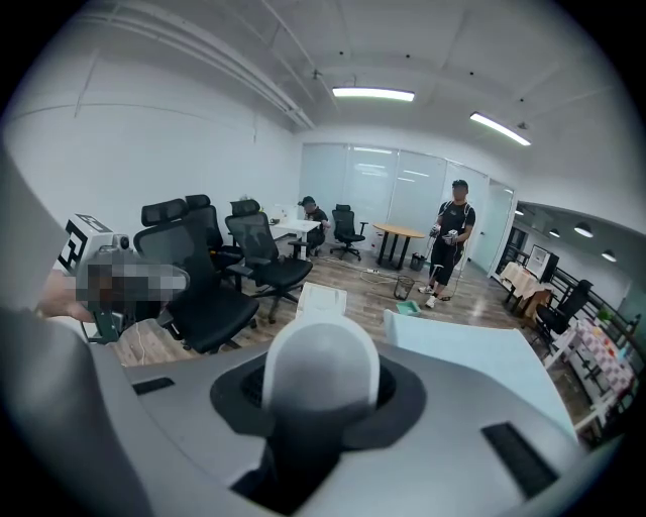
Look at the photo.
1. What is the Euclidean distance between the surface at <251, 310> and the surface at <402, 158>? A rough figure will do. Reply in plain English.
From the surface at <251, 310> to the surface at <402, 158> it is 12 ft.
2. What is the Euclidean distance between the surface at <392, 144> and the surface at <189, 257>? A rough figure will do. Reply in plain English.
From the surface at <392, 144> to the surface at <189, 257> it is 12 ft.
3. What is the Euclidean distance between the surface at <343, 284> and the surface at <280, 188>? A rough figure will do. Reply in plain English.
From the surface at <343, 284> to the surface at <280, 188> it is 8 ft.
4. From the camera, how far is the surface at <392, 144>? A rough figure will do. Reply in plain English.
The depth of the surface at <392, 144> is 8 ft.
